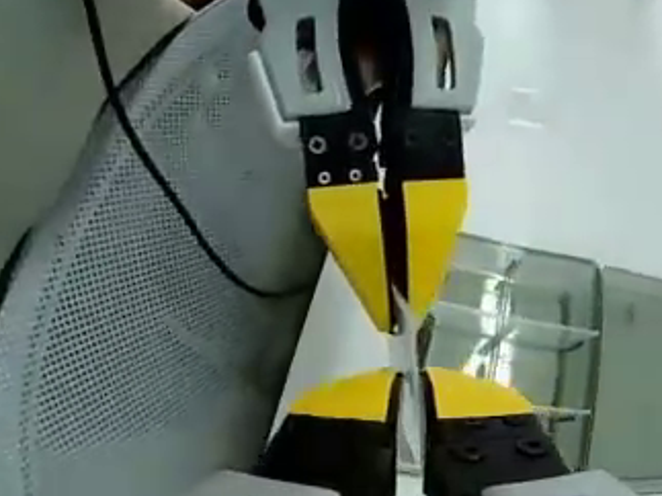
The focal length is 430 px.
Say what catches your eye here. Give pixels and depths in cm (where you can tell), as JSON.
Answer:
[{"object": "dual guide fixture", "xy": [576, 345], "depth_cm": 26.4}, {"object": "mesh chair", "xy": [146, 294]}]

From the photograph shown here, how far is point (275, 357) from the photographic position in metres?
0.333

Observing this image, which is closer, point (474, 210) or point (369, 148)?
point (369, 148)

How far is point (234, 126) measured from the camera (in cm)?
29.2

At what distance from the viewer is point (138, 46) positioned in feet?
0.713

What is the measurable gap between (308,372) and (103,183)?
0.182 metres

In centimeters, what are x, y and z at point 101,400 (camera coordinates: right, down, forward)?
(-12.9, 8.9, 20.8)

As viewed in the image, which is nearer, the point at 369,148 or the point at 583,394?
the point at 369,148

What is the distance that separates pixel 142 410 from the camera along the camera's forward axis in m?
0.231

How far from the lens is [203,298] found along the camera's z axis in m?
0.282

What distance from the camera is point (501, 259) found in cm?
29.3

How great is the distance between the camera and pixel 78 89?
18.4 centimetres

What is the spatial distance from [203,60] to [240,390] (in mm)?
231

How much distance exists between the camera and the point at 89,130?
20.7 cm

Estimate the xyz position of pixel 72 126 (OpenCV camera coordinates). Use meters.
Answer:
(-0.137, -0.056, 0.190)

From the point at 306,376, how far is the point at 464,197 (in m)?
0.209

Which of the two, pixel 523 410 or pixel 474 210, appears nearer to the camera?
pixel 523 410

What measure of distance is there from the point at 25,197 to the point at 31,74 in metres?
0.059
